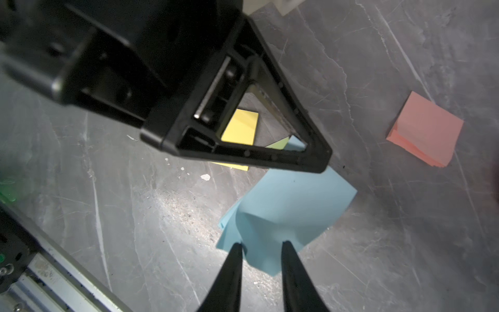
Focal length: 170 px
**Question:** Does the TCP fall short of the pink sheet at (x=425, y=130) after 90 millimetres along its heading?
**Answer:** Yes

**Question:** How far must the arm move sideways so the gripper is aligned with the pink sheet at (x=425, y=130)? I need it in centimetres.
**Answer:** 22.1 centimetres right, more or less.

